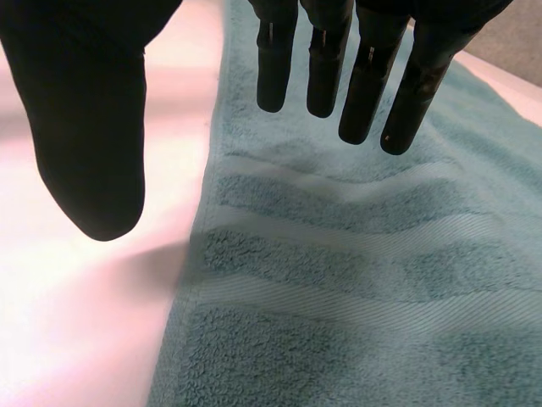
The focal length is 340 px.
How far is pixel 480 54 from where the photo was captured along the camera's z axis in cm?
71.0

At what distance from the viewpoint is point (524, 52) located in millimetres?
651

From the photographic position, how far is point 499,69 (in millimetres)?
667

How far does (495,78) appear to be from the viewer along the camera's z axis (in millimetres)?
604

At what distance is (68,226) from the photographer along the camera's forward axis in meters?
0.16

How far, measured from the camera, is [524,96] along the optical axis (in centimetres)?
55.4

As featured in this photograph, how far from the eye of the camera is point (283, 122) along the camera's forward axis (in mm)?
234
